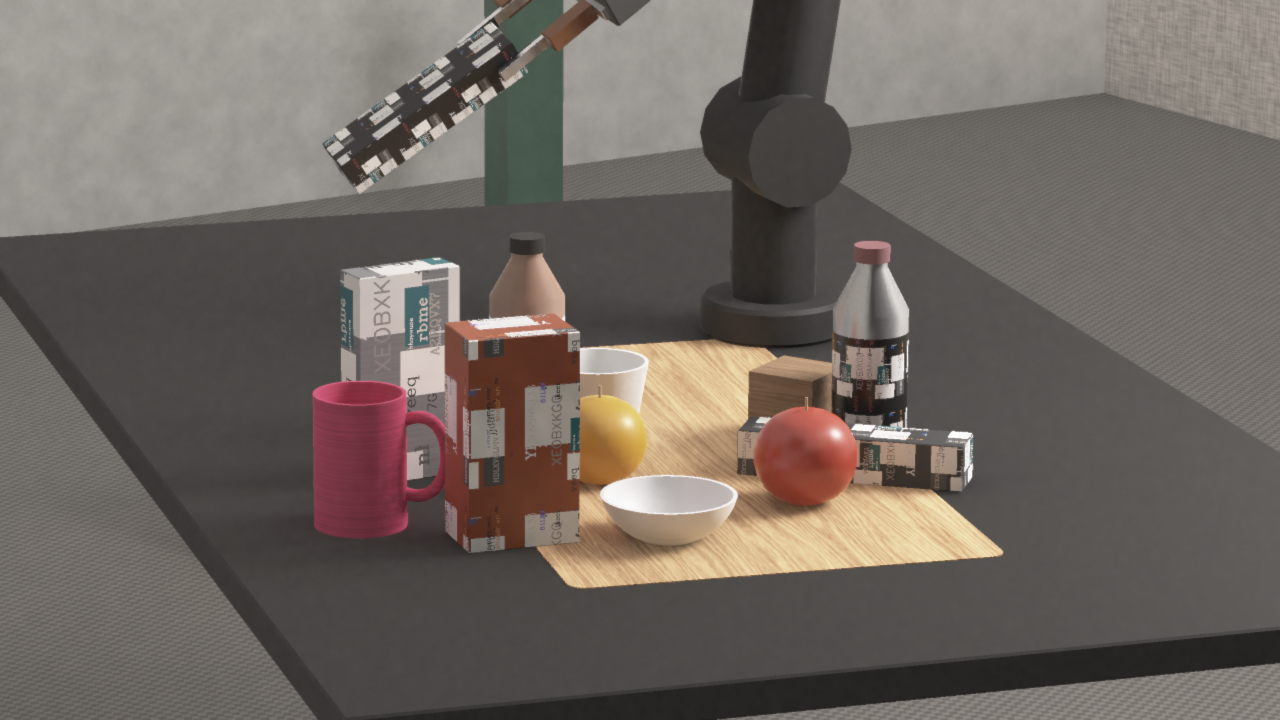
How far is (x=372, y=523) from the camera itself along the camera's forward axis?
3.604 m

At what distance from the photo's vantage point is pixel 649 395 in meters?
4.019

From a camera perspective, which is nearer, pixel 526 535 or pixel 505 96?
pixel 526 535

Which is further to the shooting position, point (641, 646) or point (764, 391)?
point (764, 391)

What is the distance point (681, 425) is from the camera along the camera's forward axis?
3.926m

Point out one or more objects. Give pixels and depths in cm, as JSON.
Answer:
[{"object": "bowl", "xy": [668, 507], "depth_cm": 364.7}, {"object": "bottle", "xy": [870, 343], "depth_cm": 378.6}]

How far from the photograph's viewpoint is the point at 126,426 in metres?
3.914

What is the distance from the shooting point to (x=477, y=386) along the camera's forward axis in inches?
139.09

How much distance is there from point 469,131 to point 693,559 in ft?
14.299

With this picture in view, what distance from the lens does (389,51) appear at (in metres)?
7.741

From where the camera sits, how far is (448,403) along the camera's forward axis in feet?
11.758

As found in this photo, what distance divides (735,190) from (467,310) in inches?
11.72

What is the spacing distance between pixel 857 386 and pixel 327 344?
60.7cm

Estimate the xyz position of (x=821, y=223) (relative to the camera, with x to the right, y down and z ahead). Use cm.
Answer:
(18.5, -13.9, 466.7)

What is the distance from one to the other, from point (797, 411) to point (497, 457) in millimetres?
273

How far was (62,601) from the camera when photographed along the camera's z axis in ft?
18.354

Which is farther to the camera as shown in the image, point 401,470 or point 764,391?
point 764,391

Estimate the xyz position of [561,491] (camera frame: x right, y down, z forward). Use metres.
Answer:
(-0.061, 0.103, 3.579)
